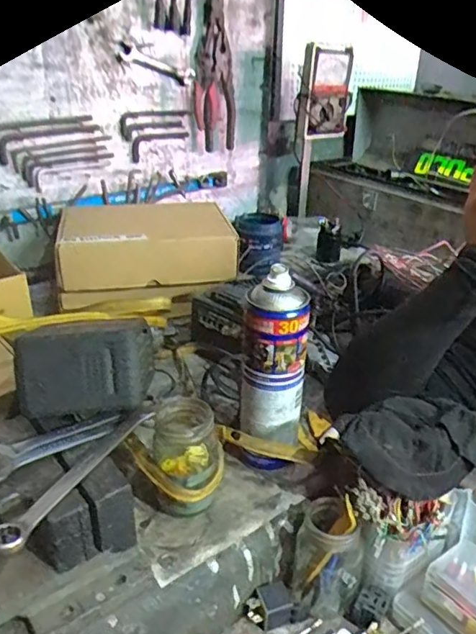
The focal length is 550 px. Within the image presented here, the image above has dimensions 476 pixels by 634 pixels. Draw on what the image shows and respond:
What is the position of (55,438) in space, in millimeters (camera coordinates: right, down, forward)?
(-160, 107, 486)

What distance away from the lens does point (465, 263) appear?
56.5 cm

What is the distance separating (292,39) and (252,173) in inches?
11.55

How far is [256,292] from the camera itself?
0.531 metres

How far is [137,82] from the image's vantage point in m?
0.987

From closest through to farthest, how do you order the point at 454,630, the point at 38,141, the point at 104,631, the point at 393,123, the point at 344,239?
the point at 104,631
the point at 454,630
the point at 38,141
the point at 344,239
the point at 393,123

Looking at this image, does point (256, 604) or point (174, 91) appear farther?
point (174, 91)

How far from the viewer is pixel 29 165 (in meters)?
0.911

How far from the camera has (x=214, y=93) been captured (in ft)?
3.425

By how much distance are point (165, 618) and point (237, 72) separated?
0.964 meters

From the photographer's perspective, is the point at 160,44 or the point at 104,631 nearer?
the point at 104,631

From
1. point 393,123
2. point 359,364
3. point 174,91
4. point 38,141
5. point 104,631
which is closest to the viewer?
point 104,631

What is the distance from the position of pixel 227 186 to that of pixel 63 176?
36.7 centimetres

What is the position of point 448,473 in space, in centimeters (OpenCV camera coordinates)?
(19.8, 14.7, 51.1)

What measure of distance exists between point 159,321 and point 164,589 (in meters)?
0.352

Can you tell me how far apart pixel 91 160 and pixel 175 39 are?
26.8 cm

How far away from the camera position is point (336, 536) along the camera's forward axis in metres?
0.492

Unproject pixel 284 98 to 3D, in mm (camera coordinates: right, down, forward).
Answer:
(103, -489, 1226)

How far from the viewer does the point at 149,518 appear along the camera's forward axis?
1.780 feet

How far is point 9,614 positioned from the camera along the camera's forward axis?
1.390ft

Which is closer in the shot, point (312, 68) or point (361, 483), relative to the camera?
point (361, 483)

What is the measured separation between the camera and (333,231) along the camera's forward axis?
113.4 cm

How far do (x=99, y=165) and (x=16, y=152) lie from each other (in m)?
0.146
